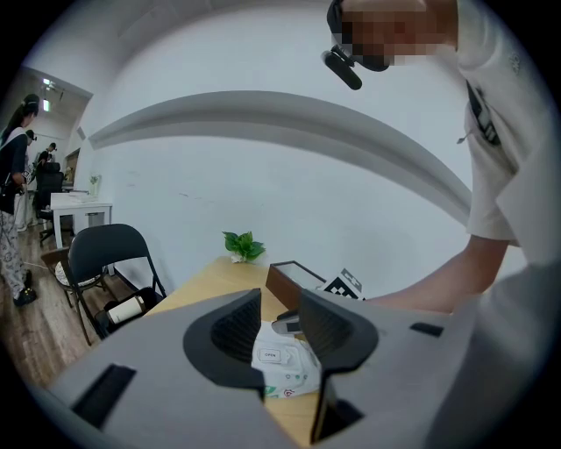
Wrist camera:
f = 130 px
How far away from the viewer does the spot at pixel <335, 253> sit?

Close to 62 centimetres.

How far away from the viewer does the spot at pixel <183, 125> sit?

Close to 62 centimetres.

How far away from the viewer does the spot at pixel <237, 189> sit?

Close to 63 centimetres.

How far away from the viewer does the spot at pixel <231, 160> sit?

Close to 62 centimetres.

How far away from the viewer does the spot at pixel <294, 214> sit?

Close to 62 centimetres.

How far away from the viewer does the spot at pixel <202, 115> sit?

Close to 60 centimetres.

